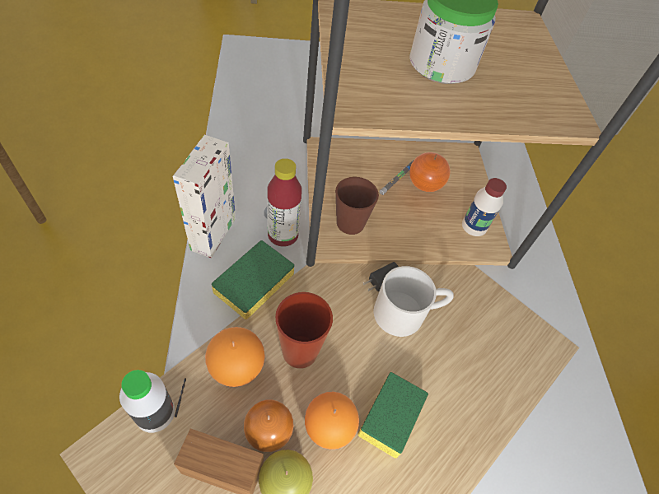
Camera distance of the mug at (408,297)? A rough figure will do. Looks like 781 mm.
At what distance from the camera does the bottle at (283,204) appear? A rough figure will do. The bottle at (283,204) sits about 730 mm away.
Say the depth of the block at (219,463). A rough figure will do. It's about 568 mm away.
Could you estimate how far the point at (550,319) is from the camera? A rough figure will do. 790 mm.
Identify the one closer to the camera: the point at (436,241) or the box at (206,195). The closer one is the box at (206,195).
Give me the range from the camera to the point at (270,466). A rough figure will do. I'd estimate 575 mm.
